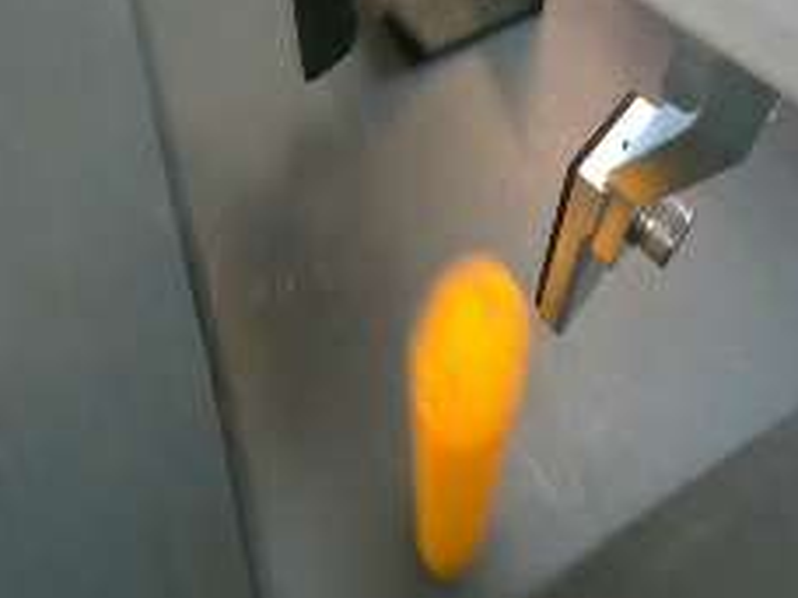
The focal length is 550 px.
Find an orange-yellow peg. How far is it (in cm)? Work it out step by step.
Position in the image: (470, 344)
Edges: (413, 408), (510, 426)
Apparent span = sqrt((510 - 413)^2 + (426 - 408)^2) = 99 px
Real span: about 2.1 cm
Depth = focal length * real span / apparent span = 550 * 2.1 / 99 = 11.7 cm
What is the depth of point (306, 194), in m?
0.274
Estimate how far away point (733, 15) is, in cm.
6.1
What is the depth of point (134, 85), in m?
0.291
